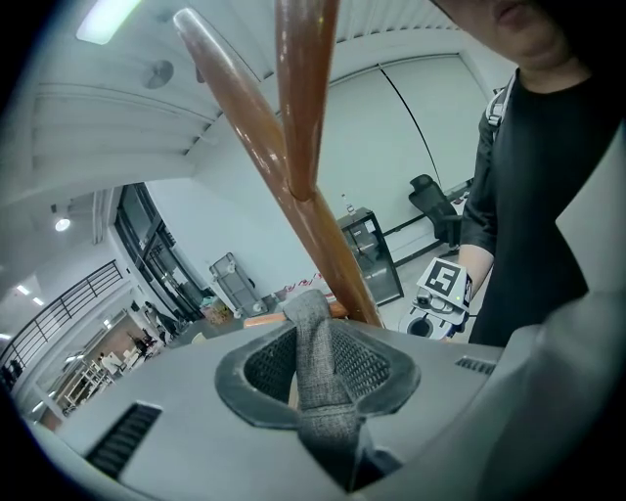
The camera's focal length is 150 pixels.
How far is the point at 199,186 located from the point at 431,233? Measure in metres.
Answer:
3.407 metres
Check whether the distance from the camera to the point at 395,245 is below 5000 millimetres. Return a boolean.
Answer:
true
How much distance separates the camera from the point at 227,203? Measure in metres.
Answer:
1.802 metres
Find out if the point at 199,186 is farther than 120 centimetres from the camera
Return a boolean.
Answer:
true
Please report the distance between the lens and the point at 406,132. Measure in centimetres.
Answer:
142.0 centimetres
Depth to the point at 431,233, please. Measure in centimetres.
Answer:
174.5 centimetres
